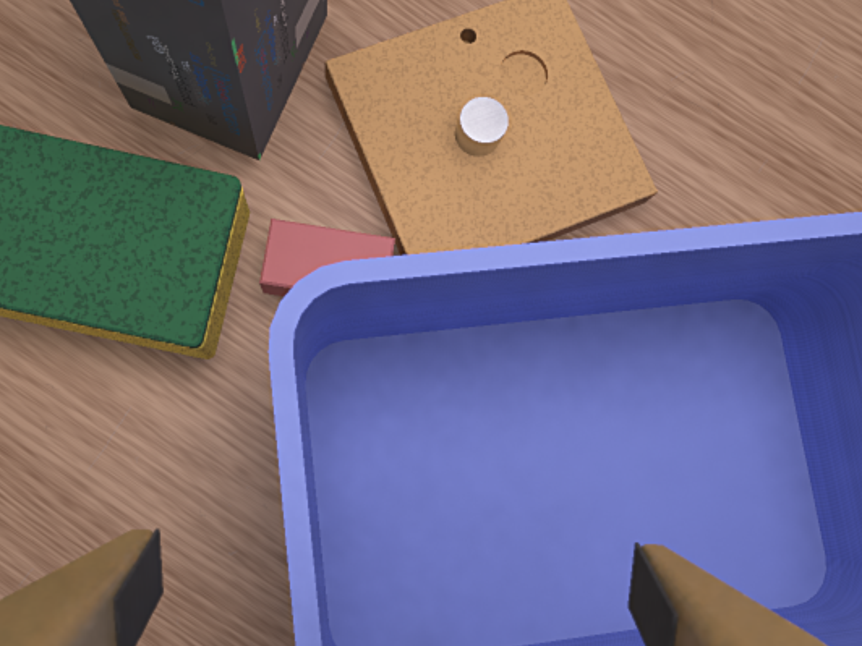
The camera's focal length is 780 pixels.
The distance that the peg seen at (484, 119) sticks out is 1.4 centimetres.
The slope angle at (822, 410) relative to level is 90 degrees.
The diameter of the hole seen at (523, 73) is 2.1 centimetres.
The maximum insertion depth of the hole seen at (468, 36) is 1.0 centimetres.
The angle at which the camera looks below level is 78 degrees.
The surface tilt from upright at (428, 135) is 90 degrees.
